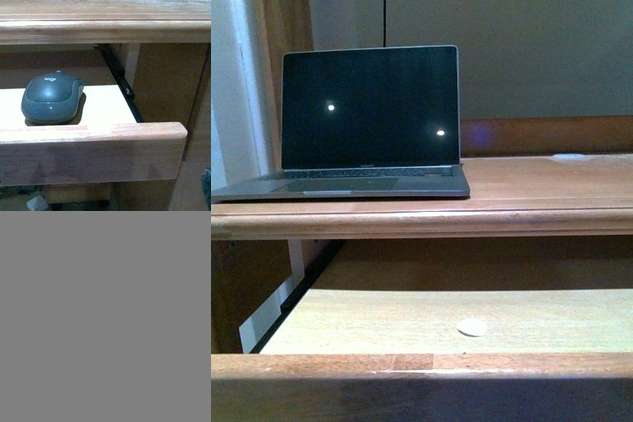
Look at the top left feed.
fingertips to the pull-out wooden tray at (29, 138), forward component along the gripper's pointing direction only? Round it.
9 cm
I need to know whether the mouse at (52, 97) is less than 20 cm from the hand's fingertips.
yes
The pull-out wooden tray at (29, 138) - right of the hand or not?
no
